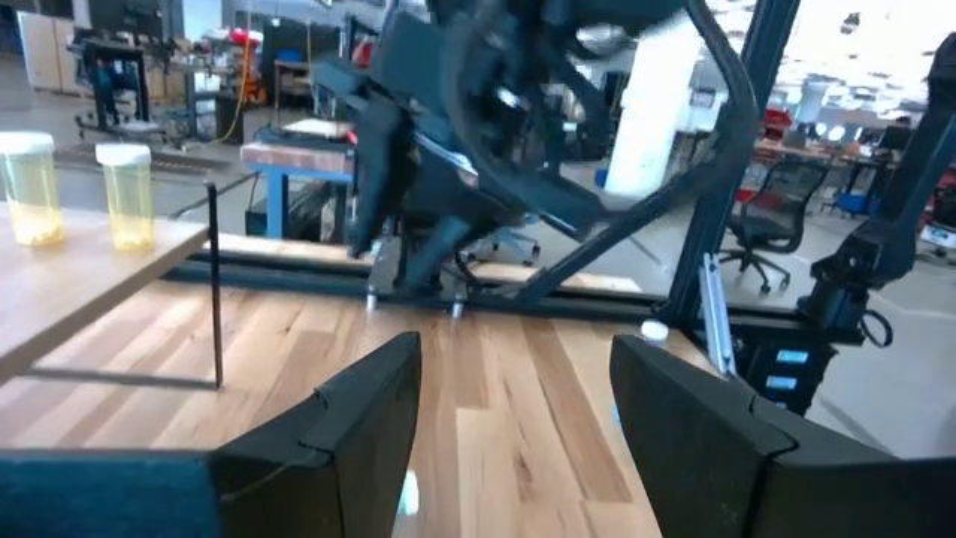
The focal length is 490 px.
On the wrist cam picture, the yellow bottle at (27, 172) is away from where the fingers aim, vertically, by 15 millimetres up.
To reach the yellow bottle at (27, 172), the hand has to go left.
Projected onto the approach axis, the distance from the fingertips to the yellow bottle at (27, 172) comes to 184 millimetres.
